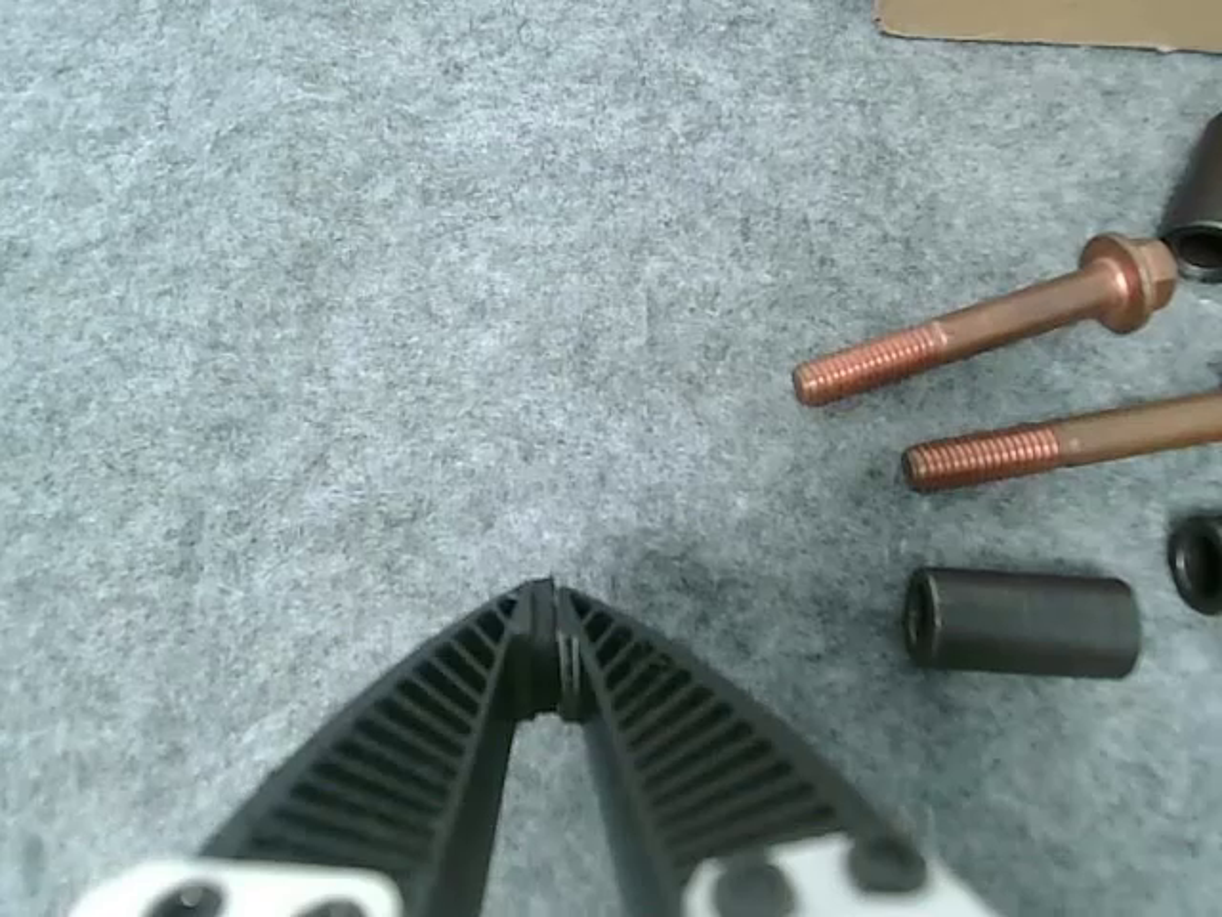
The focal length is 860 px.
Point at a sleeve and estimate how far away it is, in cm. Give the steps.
Position in the image: (1024, 619)
Endpoints: (1020, 673), (1025, 572)
Size in the image = √((1025 - 1020)² + (673 - 572)²) = 101 px
Real size ≈ 1.7 cm
Depth = focal length × real size / size in the image = 860 × 1.7 / 101 = 14.5 cm
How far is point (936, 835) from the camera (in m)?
0.147
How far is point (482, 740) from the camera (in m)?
0.093
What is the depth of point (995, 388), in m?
0.176
